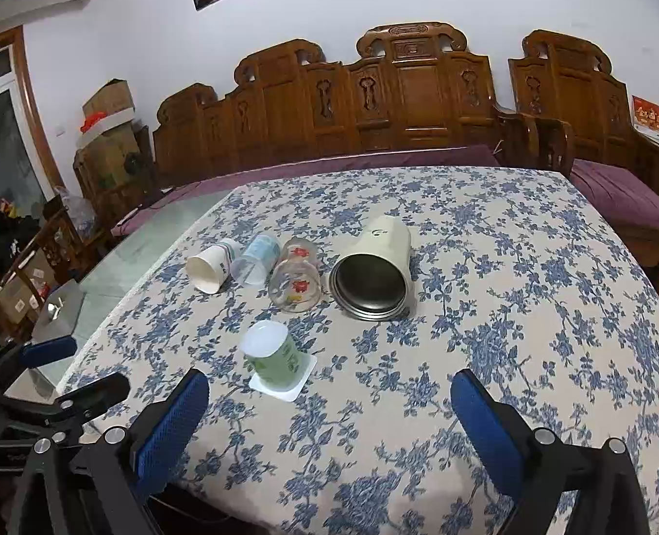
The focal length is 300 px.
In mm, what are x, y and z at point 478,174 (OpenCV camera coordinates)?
(369, -239, 658)

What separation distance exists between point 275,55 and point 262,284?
1440 millimetres

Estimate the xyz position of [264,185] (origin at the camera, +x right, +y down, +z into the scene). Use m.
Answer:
(-0.196, -0.252, 0.876)

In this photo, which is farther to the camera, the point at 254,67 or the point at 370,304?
the point at 254,67

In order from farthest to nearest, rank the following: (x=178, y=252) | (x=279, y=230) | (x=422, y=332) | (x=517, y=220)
1. (x=178, y=252)
2. (x=279, y=230)
3. (x=517, y=220)
4. (x=422, y=332)

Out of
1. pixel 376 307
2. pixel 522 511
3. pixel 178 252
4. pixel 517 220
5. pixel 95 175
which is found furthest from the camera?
pixel 95 175

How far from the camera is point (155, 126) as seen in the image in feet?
5.774

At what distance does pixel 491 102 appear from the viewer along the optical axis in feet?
3.532

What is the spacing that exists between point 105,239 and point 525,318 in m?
2.148

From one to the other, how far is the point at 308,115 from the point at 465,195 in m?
1.113

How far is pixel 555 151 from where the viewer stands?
28.32 inches

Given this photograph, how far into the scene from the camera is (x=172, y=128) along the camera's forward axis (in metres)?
1.673

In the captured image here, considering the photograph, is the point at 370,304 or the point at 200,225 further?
the point at 200,225

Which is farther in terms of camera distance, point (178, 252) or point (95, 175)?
point (95, 175)

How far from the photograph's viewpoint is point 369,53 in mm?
1169

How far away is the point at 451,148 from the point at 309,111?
726 mm

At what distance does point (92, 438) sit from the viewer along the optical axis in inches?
11.63

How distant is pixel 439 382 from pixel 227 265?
14.43 inches

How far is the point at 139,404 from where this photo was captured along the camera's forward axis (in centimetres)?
30.2

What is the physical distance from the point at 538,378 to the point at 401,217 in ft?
1.233

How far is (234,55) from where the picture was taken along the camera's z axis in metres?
1.352

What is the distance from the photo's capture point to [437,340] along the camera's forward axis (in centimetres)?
30.4

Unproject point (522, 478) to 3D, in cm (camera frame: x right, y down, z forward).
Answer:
(5.1, 5.4, 5.1)
